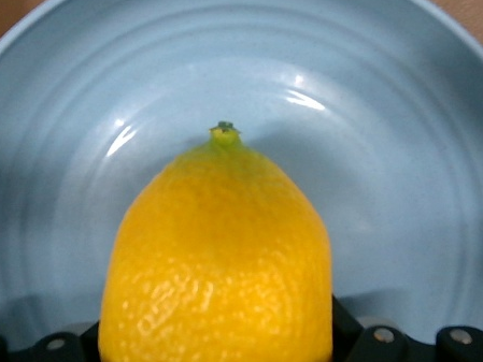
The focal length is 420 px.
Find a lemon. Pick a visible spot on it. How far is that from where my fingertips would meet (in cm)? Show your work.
Where the fingertips would meet: pixel (235, 287), depth: about 16.4 cm
Lemon: pixel (218, 294), depth: about 8.6 cm
Forward = object depth - fingertip depth = 8.6 - 16.4 = -7.8 cm
Right of the fingertips: about 0.2 cm
Down from the fingertips: about -2.7 cm
Total distance = sqrt(forward^2 + right^2 + down^2) = sqrt((-7.8)^2 + 0.2^2 + (-2.7)^2) = 8.3 cm
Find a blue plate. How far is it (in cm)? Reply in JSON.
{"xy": [342, 75], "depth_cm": 13.0}
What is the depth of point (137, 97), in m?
0.13
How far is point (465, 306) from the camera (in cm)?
13.2
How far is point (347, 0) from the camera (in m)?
0.12
